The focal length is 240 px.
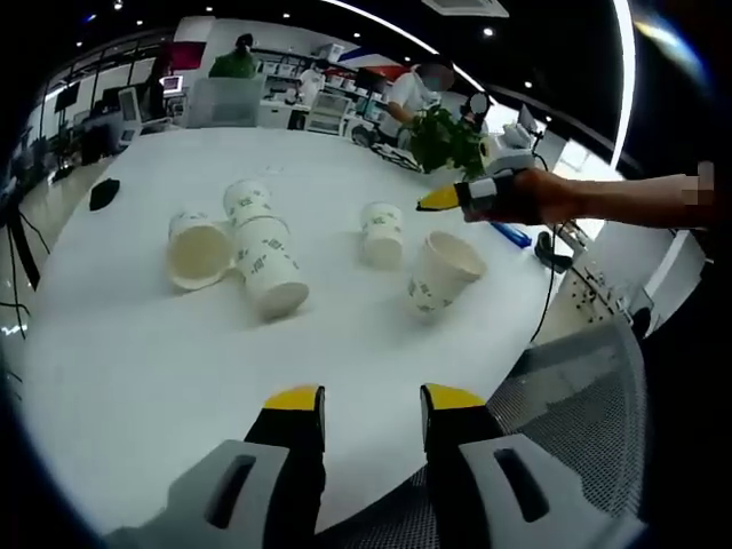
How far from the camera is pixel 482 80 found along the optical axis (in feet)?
11.623

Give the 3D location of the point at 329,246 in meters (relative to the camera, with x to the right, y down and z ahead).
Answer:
(-0.063, -0.041, 0.351)

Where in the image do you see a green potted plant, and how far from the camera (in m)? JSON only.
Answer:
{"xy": [446, 137], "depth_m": 0.672}

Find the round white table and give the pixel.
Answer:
(137, 355)

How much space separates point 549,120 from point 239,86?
5.709 meters

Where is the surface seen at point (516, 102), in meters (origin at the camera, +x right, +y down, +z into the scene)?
(3.102, -3.711, 3.538)

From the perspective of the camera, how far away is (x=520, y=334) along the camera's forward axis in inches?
13.66

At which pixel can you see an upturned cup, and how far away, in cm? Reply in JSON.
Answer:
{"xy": [383, 236], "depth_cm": 32.1}

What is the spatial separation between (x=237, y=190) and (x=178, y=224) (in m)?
0.110

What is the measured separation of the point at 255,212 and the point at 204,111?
1.347 m

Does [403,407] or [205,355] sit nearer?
[205,355]

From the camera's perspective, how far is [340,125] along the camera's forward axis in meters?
2.611

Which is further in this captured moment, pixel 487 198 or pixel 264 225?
pixel 487 198

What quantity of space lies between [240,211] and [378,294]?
0.202 meters

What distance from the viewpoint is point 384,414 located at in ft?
0.627

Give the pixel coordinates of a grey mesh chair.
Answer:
(583, 423)

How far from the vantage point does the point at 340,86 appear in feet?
12.346

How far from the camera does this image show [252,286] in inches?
7.65

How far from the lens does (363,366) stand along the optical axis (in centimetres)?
22.3

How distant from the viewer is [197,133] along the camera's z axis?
621mm

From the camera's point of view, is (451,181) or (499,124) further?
(499,124)
